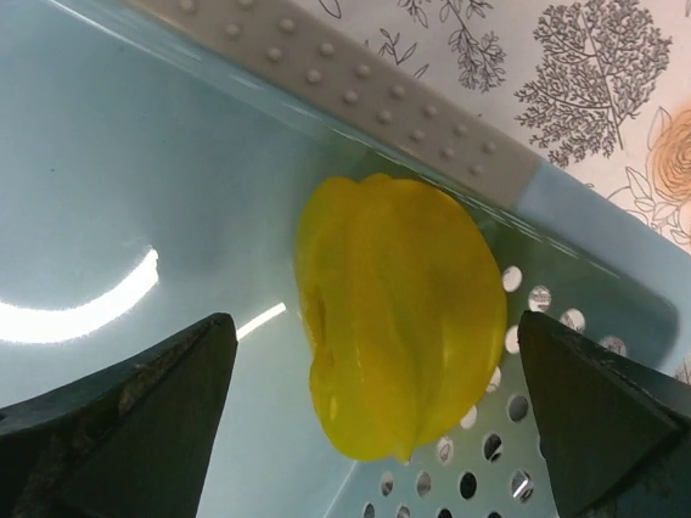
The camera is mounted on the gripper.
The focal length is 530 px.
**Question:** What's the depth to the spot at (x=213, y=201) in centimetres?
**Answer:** 16.4 centimeters

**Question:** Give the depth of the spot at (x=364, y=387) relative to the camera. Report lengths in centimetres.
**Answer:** 13.5 centimeters

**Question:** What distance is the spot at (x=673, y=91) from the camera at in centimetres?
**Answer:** 18.9 centimeters

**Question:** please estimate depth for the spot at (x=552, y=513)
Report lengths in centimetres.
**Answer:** 12.8 centimeters

